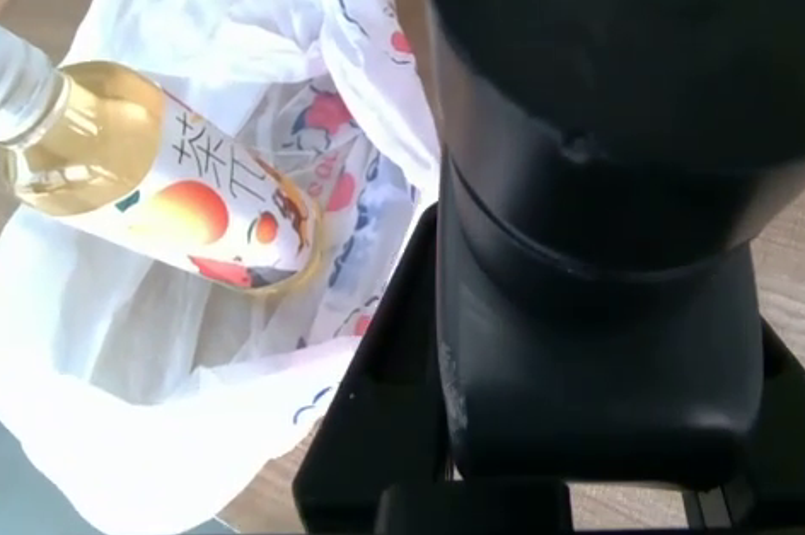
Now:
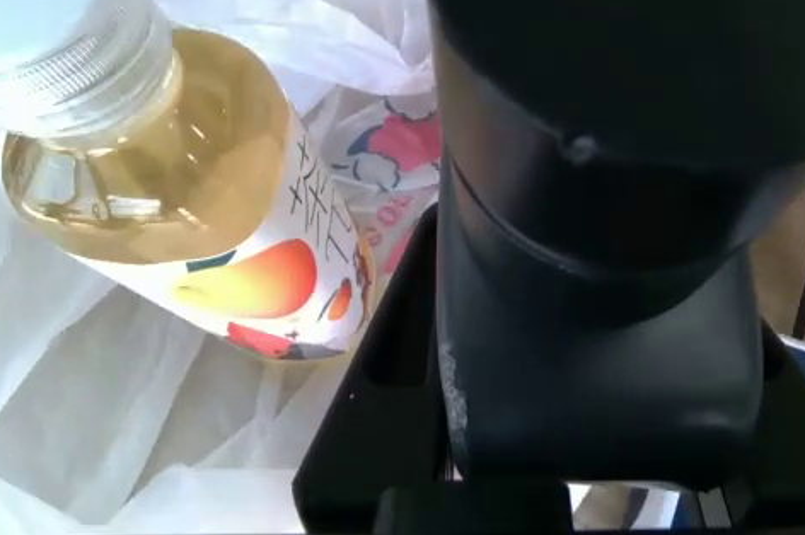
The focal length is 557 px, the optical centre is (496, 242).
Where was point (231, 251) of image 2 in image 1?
[135, 190]
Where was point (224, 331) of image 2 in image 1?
[190, 265]
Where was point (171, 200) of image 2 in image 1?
[88, 165]
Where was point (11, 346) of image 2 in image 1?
[94, 318]
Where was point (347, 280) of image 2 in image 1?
[267, 213]
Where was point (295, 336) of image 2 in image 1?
[241, 260]
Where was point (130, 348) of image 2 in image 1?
[168, 306]
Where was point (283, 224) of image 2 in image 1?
[173, 170]
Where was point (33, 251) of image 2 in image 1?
[91, 251]
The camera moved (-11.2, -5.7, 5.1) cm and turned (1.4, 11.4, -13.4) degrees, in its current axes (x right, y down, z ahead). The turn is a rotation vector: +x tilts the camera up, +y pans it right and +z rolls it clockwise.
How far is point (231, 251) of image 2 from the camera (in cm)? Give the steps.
Match in image 1: (135, 190)
Lens distortion: small
Corrected for the turn = (135, 190) rotated by (-1.4, -11.4, 13.4) degrees = (-19, 86)
Shift in x = -19 - 231 = -250 px
Pixels from centre = -19 - 496 = -515 px
Depth = (focal length * move right - pixels from centre * move ahead) / shift = (557 * (-11.2) - (-515) * 5.1) / (-250) = (-6238.4 - (-2626.5)) / (-250) = -3611.9 / (-250) = 14.4 cm
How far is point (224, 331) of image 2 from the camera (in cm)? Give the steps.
Match in image 1: (190, 265)
Lens distortion: small
Corrected for the turn = (190, 265) rotated by (-1.4, -11.4, 13.4) degrees = (29, 187)
Shift in x = 29 - 224 = -195 px
Pixels from centre = 29 - 496 = -467 px
Depth = (focal length * move right - pixels from centre * move ahead) / shift = (557 * (-11.2) - (-467) * 5.1) / (-195) = (-6238.4 - (-2381.7)) / (-195) = -3856.7 / (-195) = 19.8 cm
